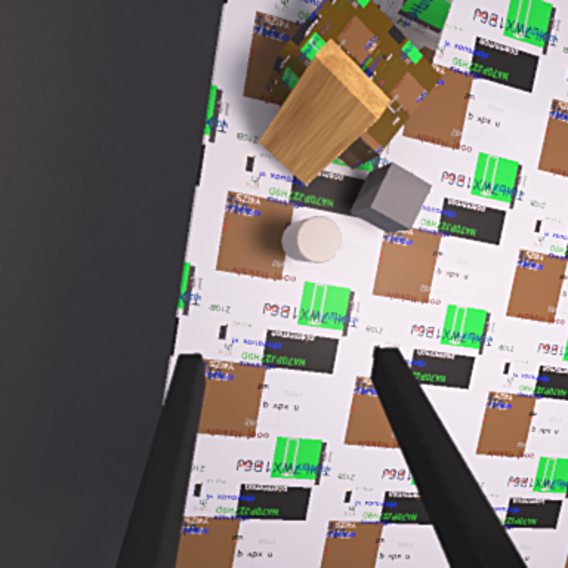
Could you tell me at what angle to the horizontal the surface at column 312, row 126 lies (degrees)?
66
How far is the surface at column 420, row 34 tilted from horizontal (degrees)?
90
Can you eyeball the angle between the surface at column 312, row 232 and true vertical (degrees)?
90
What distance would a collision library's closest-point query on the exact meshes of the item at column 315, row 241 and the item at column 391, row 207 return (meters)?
0.036
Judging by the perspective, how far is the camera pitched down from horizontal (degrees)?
76
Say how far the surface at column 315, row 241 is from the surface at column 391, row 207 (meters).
0.075
